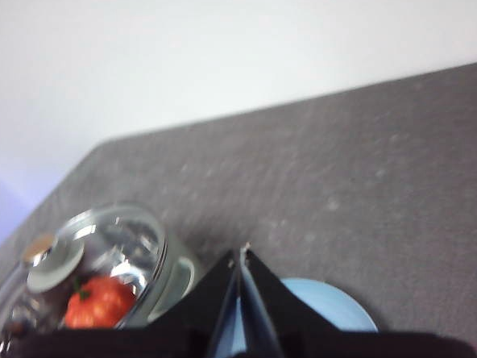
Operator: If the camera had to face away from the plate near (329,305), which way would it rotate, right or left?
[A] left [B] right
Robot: [A] left
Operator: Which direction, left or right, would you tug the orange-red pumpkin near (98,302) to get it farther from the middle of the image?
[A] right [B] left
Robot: [B] left
